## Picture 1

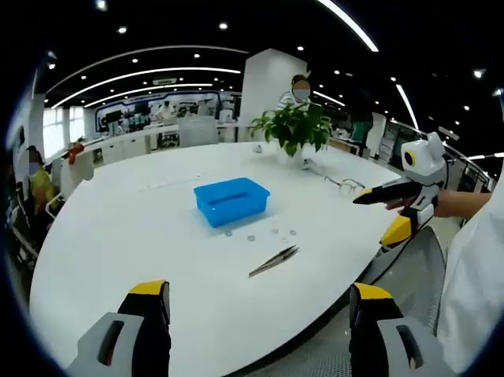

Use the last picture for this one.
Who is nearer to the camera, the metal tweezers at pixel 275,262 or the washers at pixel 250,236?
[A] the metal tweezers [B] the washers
[A]
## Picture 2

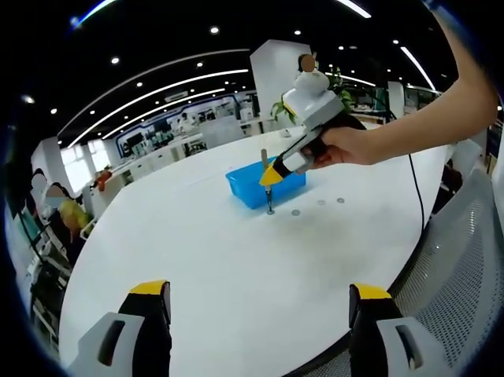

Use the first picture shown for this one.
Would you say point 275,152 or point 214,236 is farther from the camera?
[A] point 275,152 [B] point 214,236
[A]
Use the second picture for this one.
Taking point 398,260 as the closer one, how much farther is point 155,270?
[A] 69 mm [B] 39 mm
[A]
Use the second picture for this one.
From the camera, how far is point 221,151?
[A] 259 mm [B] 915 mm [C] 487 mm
[B]
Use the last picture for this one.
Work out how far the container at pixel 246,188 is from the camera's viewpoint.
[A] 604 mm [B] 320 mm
[B]
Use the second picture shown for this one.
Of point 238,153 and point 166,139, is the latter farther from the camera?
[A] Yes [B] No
[A]
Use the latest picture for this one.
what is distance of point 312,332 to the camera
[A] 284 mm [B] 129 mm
[B]
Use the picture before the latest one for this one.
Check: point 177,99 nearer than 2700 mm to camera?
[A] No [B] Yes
[A]
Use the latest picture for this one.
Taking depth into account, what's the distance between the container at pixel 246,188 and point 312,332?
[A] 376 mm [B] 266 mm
[B]
